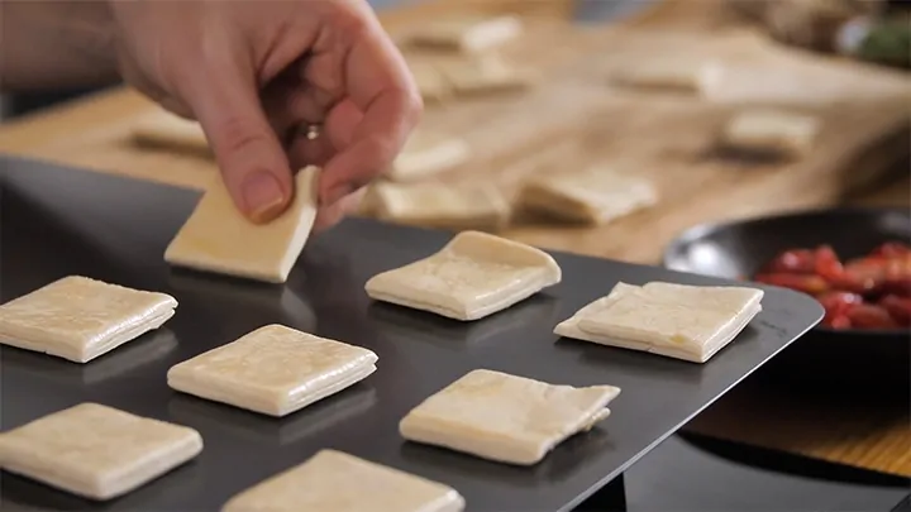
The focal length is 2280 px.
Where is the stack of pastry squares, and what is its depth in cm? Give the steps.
Pixel: (666, 317)
Edge pixels: (557, 325), (759, 310)
Apparent size = √((759 - 557)² + (325 - 310)²) = 203 px
Actual size ≈ 8.7 cm
Depth = focal length × actual size / apparent size = 2280 × 8.7 / 203 = 97.7 cm
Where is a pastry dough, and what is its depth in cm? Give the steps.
Pixel: (505, 415)
Edge pixels: (399, 425), (609, 410)
Apparent size = √((609 - 399)² + (425 - 410)²) = 211 px
Actual size ≈ 8.3 cm
Depth = focal length × actual size / apparent size = 2280 × 8.3 / 211 = 89.7 cm
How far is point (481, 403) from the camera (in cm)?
90.3
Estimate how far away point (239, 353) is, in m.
0.95
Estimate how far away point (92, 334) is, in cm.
98.2
